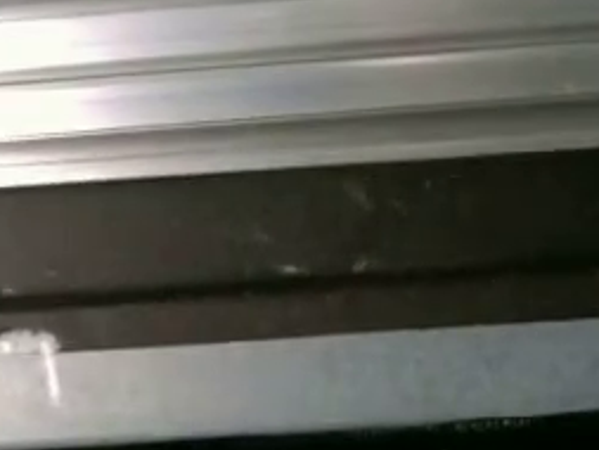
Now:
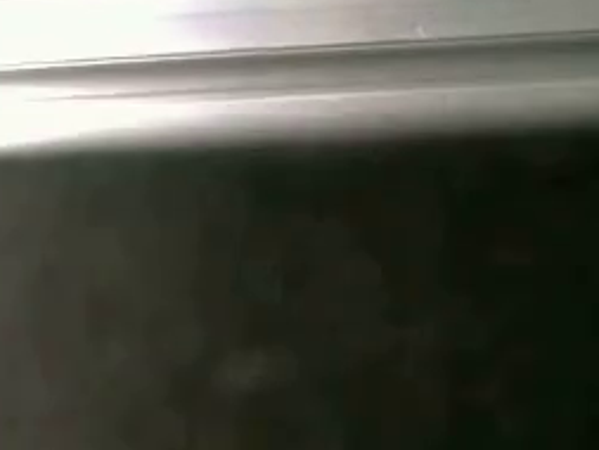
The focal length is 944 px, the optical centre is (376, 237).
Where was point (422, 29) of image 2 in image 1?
[571, 87]
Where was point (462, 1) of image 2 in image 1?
out of view
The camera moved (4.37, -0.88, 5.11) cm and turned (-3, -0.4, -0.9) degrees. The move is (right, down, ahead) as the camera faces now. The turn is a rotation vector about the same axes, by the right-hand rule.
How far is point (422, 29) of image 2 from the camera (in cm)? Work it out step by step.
Match in image 1: (571, 87)
Lens distortion: small
Without the rotation = (571, 87) rotated by (3, 0.4, 0.9) degrees = (583, 39)
Parallax in x = 583 − 422 = 161 px
Pixels from centre = 583 − 376 = 207 px
Depth = (focal length × move right − pixels from centre × move ahead) / parallax = (944 × 4.37 − 207 × 5.11) / 161 = (4125.28 − 1057.77) / 161 = 3067.51 / 161 = 19.1 cm
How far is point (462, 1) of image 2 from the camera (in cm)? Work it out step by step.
Match in image 1: out of view, so can't triangulate
Depth ≈ 19.2 cm
